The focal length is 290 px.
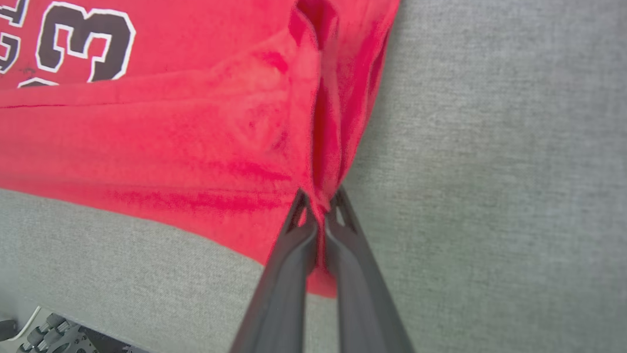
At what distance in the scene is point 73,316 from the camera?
201 mm

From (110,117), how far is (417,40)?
153 millimetres

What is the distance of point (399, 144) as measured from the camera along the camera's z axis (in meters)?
0.120

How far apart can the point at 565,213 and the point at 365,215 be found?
0.076 metres

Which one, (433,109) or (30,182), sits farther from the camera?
(30,182)

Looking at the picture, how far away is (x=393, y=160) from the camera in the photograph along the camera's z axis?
120 mm

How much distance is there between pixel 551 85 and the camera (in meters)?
0.105

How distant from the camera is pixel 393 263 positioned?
0.123 metres

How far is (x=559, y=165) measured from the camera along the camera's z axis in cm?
10.5

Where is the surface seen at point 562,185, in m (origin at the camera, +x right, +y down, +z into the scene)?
(0.095, 0.003, 0.105)

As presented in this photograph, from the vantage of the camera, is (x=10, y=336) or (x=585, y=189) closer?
(x=585, y=189)

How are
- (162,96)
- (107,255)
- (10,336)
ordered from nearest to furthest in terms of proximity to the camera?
(162,96)
(107,255)
(10,336)

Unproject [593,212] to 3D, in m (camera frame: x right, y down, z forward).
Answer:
(0.106, 0.013, 0.103)

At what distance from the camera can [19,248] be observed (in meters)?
0.193

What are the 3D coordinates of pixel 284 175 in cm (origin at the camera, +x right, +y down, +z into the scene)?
(-1.3, -0.1, 12.5)

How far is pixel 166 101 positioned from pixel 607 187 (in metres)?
0.190

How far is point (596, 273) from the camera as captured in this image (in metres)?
0.104

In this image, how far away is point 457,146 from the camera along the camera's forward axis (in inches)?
4.49

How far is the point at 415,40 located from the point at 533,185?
0.074 metres

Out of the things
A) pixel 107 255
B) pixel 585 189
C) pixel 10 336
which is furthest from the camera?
pixel 10 336

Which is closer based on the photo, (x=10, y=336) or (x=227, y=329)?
(x=227, y=329)

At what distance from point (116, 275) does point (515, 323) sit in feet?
0.678

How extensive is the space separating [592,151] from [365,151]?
8.5 cm
